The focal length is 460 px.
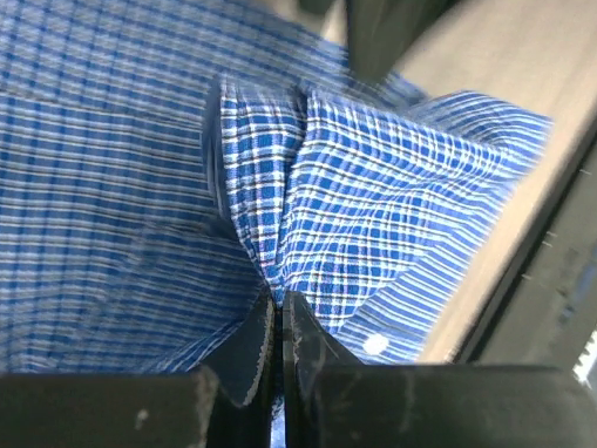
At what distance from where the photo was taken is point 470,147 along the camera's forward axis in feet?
0.671

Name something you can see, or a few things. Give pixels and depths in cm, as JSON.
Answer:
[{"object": "checked cloth", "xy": [304, 191], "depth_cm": 16.3}]

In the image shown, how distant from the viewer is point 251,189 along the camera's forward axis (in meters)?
0.147

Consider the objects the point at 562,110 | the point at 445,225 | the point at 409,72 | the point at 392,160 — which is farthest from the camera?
the point at 562,110

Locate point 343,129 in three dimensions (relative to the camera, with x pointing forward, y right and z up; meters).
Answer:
(0.161, 0.015, 0.033)

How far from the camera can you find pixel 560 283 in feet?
1.179

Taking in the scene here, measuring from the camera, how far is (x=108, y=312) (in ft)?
0.663

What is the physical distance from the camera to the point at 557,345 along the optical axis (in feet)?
1.216

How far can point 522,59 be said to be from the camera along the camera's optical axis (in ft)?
0.992

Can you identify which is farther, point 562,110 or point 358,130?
point 562,110

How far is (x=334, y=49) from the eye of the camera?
9.05 inches

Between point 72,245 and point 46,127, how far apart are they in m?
0.049

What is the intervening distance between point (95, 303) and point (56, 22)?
4.58 inches

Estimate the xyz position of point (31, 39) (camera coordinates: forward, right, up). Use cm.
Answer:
(18.1, -10.5, 7.3)

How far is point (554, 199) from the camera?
0.341 meters

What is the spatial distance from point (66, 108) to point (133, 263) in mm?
70

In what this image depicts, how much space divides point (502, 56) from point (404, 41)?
15.7cm

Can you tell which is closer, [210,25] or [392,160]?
[392,160]
